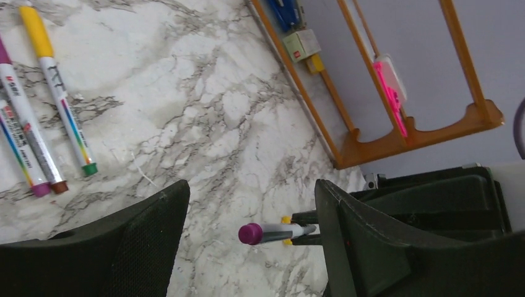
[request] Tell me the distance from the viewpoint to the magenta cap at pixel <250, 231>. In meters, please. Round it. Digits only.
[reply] 0.13
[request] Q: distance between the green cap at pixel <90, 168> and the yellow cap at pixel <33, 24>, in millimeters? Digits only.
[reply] 122
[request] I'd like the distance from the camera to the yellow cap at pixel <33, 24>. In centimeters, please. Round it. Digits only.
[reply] 21
